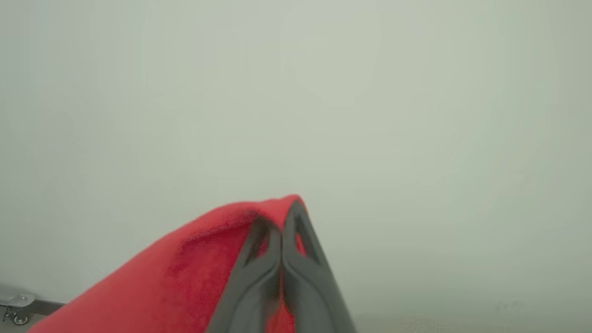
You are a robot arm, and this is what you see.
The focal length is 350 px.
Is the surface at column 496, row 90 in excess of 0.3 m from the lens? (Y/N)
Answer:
Y
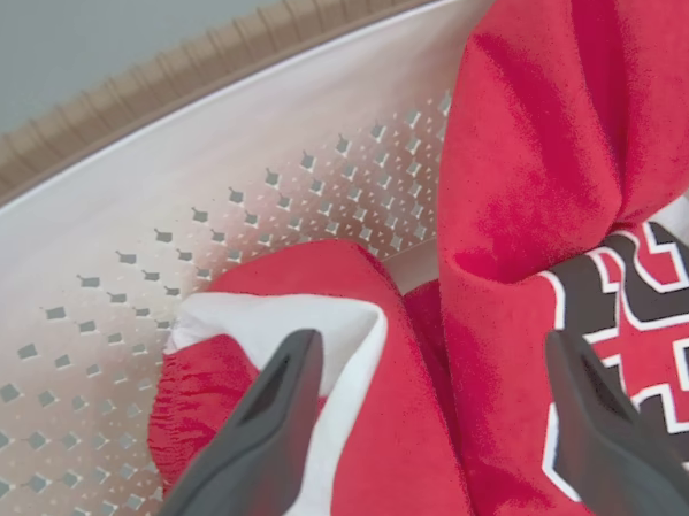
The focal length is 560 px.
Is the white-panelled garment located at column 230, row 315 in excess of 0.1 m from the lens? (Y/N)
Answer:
Y
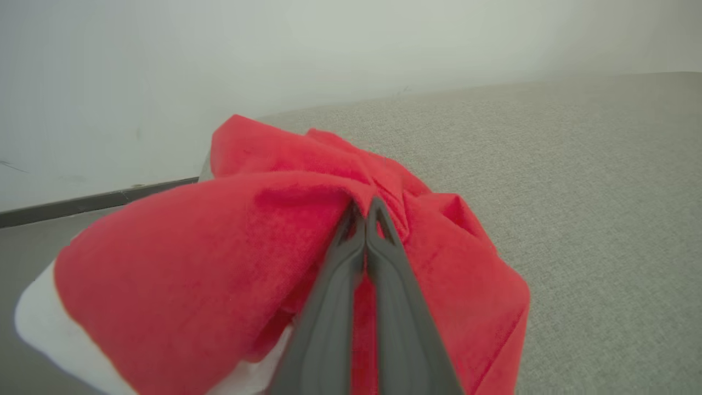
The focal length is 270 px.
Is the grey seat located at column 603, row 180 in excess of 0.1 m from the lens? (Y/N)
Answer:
Y
